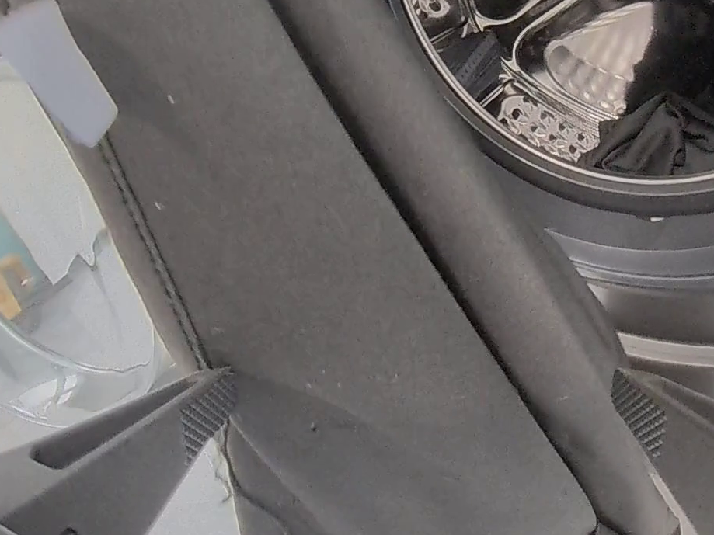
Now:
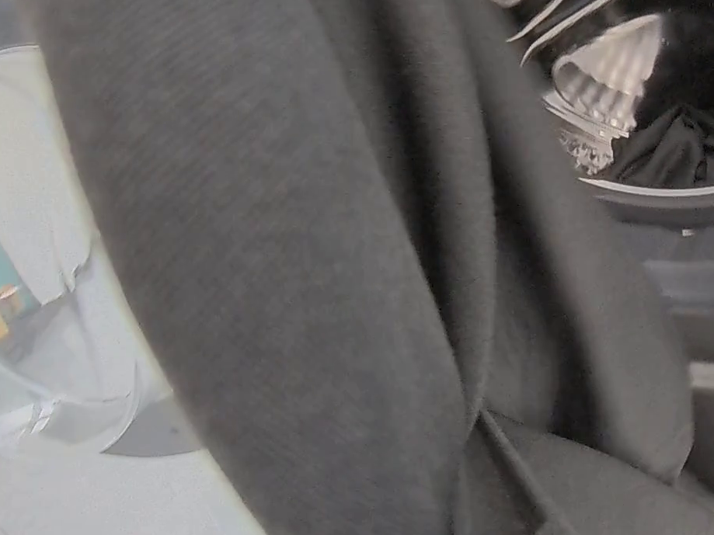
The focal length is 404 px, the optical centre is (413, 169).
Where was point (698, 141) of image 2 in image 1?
[678, 129]
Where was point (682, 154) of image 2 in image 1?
[662, 140]
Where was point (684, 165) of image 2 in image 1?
[664, 152]
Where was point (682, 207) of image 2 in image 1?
[653, 195]
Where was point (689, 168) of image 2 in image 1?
[668, 155]
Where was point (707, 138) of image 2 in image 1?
[688, 126]
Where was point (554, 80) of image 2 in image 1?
[545, 62]
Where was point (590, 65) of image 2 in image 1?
[581, 49]
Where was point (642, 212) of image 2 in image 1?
[616, 198]
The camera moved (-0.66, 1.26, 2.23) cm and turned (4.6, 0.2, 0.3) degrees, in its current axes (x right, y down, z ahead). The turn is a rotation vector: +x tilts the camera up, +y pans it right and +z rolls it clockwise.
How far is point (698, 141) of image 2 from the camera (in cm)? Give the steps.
Same point in image 1: (678, 129)
Lens distortion: too large to triangulate
Depth by eye ~ 31.4 cm
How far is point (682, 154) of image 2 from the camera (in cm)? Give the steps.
Same point in image 1: (662, 140)
Lens distortion: too large to triangulate
Depth by eye ~ 31.5 cm
